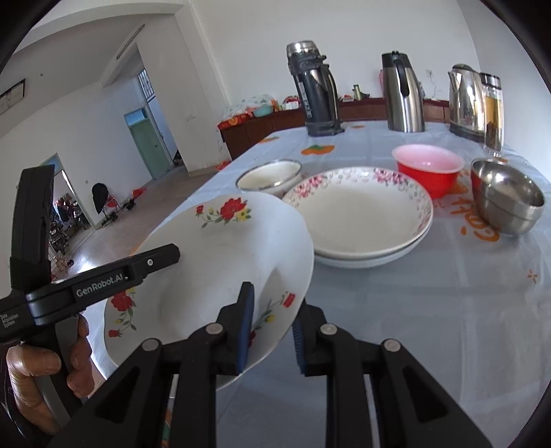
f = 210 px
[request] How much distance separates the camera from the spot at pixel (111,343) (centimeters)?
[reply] It's 10.6 cm away.
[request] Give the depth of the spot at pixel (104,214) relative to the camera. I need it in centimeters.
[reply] The depth is 386.5 cm.
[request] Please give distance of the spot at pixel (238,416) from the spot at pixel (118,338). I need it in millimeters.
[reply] The distance is about 104 mm.
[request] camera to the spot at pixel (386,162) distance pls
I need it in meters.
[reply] 0.343 m or so.
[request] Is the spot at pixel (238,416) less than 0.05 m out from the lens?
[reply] No
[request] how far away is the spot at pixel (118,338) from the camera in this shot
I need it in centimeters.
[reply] The depth is 11.2 cm.
